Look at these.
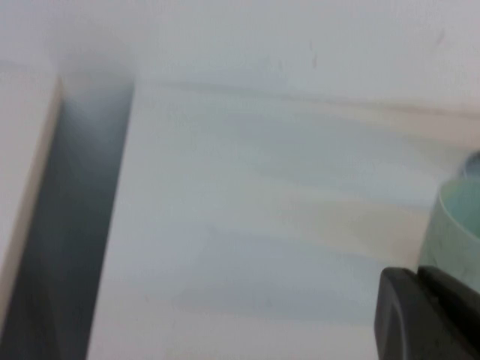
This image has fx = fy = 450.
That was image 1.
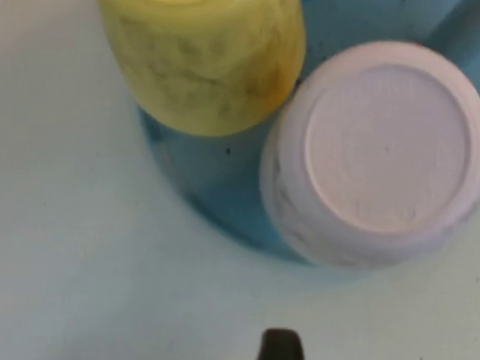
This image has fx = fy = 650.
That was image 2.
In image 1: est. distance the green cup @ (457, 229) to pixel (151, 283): 0.209 m
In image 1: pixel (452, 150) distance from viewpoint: 0.567 m
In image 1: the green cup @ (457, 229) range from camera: 0.285 m
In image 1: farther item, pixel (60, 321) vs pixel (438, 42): pixel (60, 321)
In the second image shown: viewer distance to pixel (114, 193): 0.335 m
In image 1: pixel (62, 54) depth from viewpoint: 0.500 m
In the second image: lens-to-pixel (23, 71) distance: 0.344 m
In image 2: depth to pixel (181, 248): 0.330 m
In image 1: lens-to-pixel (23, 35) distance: 0.483 m
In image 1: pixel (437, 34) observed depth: 0.540 m
